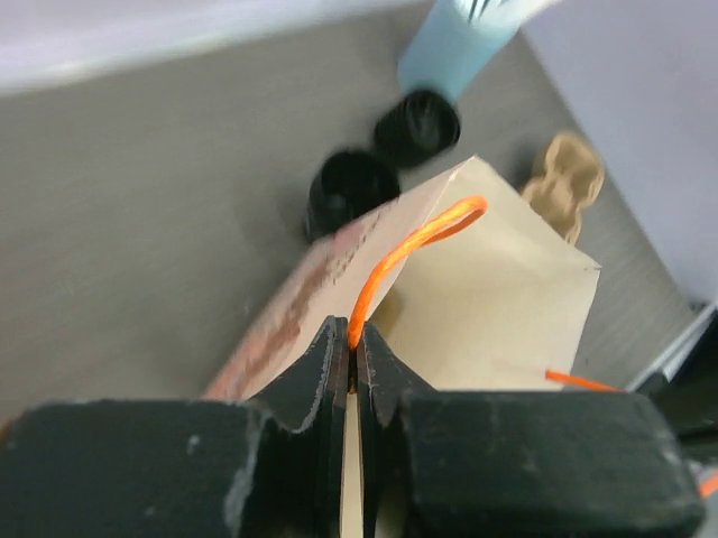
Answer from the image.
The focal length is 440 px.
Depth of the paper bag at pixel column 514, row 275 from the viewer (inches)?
11.0 in
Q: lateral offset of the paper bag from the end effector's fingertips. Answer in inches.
right: 4.0 in
